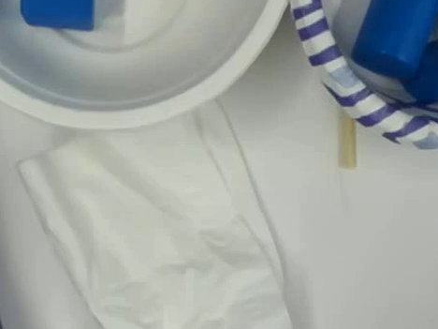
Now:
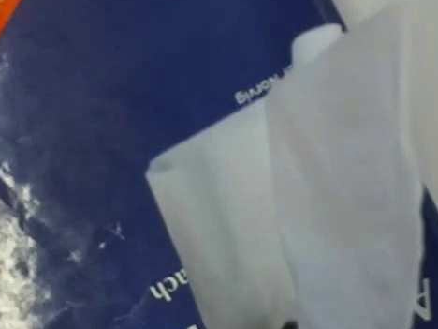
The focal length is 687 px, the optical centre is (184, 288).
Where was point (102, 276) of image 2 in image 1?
out of view
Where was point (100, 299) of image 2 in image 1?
out of view
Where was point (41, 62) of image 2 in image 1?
out of view
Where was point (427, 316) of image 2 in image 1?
out of view
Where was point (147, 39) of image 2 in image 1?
out of view
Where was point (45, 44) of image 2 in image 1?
out of view
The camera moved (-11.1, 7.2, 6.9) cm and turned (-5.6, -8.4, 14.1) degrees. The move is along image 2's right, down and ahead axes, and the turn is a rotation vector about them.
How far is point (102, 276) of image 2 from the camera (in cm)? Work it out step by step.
In image 1: out of view, so can't triangulate
Estimated depth ≈ 25.9 cm
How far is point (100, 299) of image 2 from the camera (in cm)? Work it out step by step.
In image 1: out of view, so can't triangulate
Estimated depth ≈ 26.1 cm
